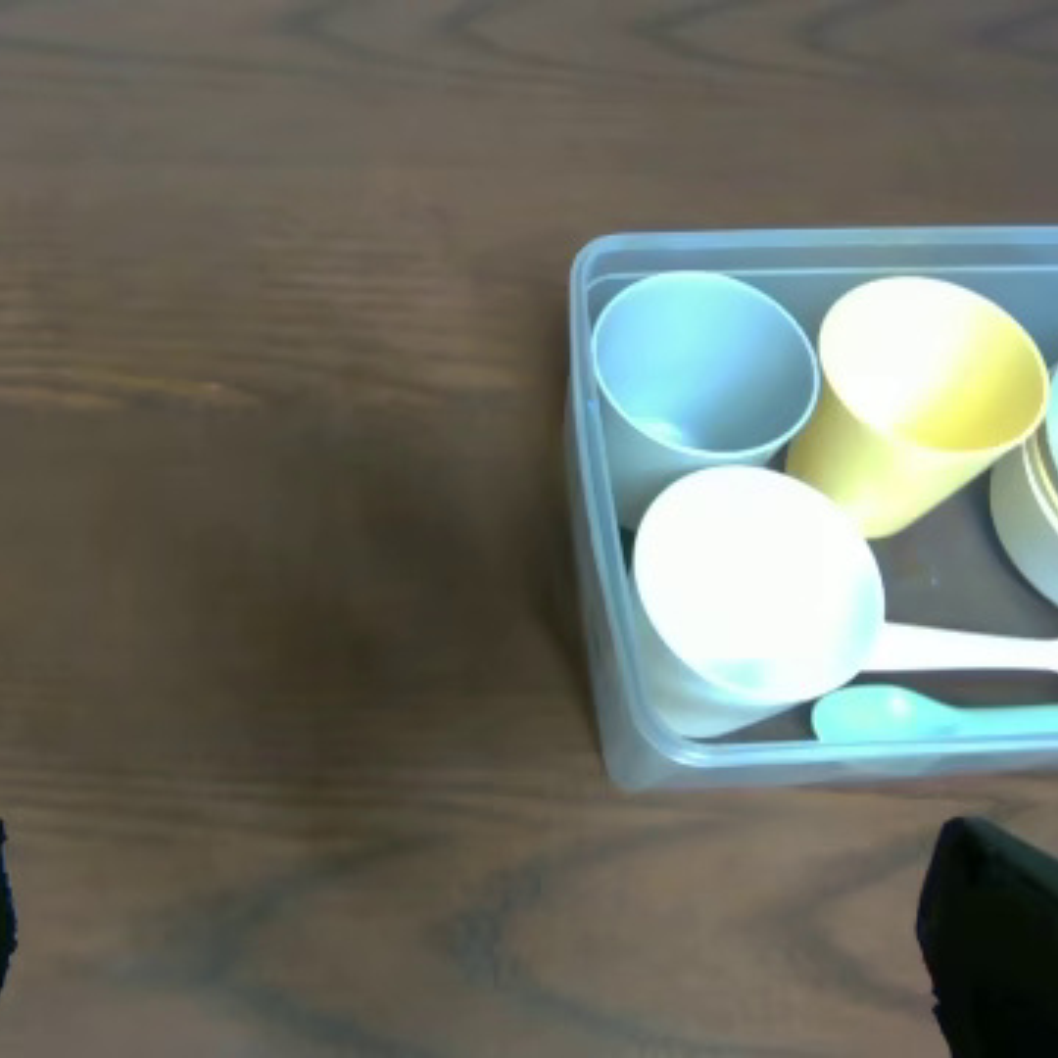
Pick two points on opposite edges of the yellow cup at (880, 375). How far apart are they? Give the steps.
Physical size ≈ 7.2 cm
Edges: (822, 317), (976, 471)
Size in pixels = √((976 − 822)² + (471 − 317)²) = 218 px
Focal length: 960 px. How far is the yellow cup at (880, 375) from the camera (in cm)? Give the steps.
Distance from the camera = focal length × physical size ÷ size in pixels = 960 × 7.2 ÷ 218 = 31.7 cm
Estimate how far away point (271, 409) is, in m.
0.408
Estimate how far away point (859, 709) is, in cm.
35.0
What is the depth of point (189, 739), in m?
0.345
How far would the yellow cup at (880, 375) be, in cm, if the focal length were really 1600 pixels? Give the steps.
Distance from the camera = focal length × physical size ÷ size in pixels = 1600 × 7.2 ÷ 218 = 52.8 cm
